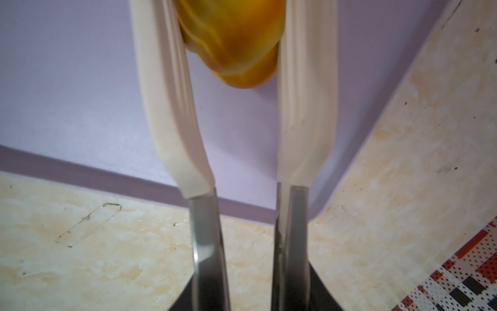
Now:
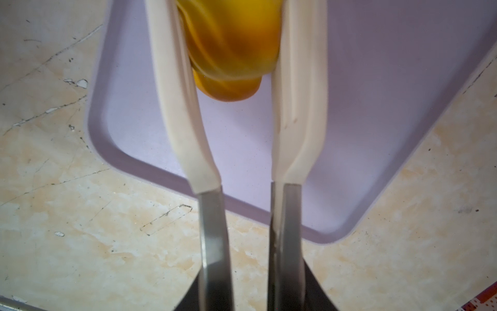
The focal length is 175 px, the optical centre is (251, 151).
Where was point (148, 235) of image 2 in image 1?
[70, 247]
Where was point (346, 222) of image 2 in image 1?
[318, 199]
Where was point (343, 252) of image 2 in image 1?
[318, 231]
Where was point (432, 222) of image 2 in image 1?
[412, 186]
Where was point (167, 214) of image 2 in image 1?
[88, 217]
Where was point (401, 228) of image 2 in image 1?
[379, 197]
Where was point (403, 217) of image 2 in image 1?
[381, 185]
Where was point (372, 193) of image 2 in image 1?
[344, 162]
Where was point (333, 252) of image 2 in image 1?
[308, 232]
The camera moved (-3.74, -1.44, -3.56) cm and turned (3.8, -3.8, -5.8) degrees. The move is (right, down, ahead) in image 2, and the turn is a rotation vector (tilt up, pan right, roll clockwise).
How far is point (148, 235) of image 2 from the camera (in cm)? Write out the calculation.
Match in image 1: (70, 247)
Lens distortion: small, but non-square pixels can throw off triangulation
Depth by eye ≈ 18.3 cm
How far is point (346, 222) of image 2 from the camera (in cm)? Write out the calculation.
Match in image 1: (318, 199)
Lens distortion: small
With the camera's turn undone = (318, 199) rotated by (-3.8, 3.8, 5.8) degrees = (327, 221)
Shift in x = 327 − 346 = -19 px
Pixels from centre = 327 − 251 = 76 px
Depth = (focal length × move right − pixels from centre × move ahead) ÷ shift = (175 × (-3.74) − 76 × (-3.56)) ÷ (-19) = (-654.5 − (-270.56)) ÷ (-19) = -383.94 ÷ (-19) = 20.2 cm
